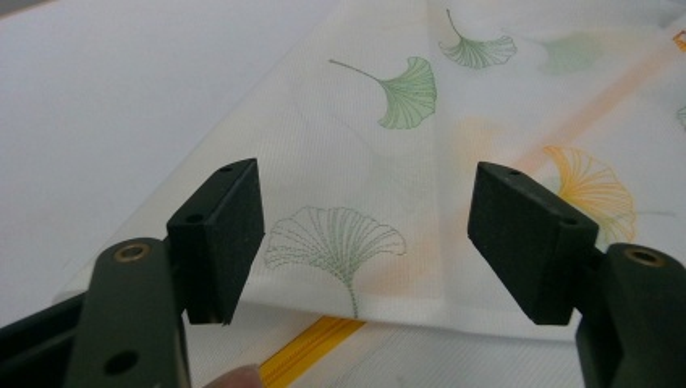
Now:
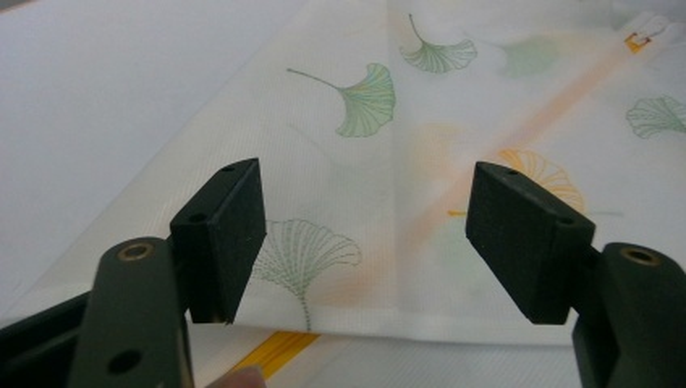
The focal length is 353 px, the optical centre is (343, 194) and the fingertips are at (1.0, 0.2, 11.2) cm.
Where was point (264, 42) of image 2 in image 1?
[304, 35]
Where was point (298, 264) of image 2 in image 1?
[344, 251]
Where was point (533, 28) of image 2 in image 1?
[574, 25]
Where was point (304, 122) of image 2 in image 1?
[346, 112]
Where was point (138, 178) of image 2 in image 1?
[181, 166]
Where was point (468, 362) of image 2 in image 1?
[516, 356]
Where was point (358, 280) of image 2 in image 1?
[403, 270]
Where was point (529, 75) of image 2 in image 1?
[572, 72]
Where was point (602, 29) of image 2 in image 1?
[648, 27]
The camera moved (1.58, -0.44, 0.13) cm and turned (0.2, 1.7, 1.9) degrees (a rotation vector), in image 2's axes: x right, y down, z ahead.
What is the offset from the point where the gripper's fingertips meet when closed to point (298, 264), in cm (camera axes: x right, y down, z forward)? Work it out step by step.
Match in image 1: (344, 251)
Lens distortion: small
Corrected for the turn = (344, 251) rotated by (-0.2, -1.7, -1.9) degrees = (335, 252)
Disparity in x = 335 − 298 = 37 px
Pixels from centre = 335 − 343 = -8 px
Depth = (focal length × move right − pixels from centre × move ahead) / disparity = (353 × 1.58 − (-8) × 0.13) / 37 = (557.74 − (-1.04)) / 37 = 558.78 / 37 = 15.1 cm
Right of the camera = (x − centre x) × depth / focal length = (298 − 343) × 15.1 / 353 = -1.9 cm
Down from the camera = (y − centre y) × depth / focal length = (264 − 194) × 15.1 / 353 = 3.0 cm
From the fingertips = (right, down, depth) − fingertips = (-1.9, 3.0, 15.1) − (1.0, 0.2, 11.2) = (-2.9, 2.8, 3.9) cm
Between the fingers? no
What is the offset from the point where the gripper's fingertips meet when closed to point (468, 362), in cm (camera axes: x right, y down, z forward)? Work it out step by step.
Match in image 1: (516, 356)
Lens distortion: small
Corrected for the turn = (516, 356) rotated by (-0.2, -1.7, -1.9) degrees = (509, 350)
Disparity in x = 509 − 468 = 41 px
Pixels from centre = 509 − 343 = 166 px
Depth = (focal length × move right − pixels from centre × move ahead) / disparity = (353 × 1.58 − 166 × 0.13) / 41 = (557.74 − 21.58) / 41 = 536.16 / 41 = 13.1 cm
Right of the camera = (x − centre x) × depth / focal length = (468 − 343) × 13.1 / 353 = 4.6 cm
Down from the camera = (y − centre y) × depth / focal length = (362 − 194) × 13.1 / 353 = 6.2 cm
From the fingertips = (right, down, depth) − fingertips = (4.6, 6.2, 13.1) − (1.0, 0.2, 11.2) = (3.6, 6.0, 1.9) cm
Between the fingers? no
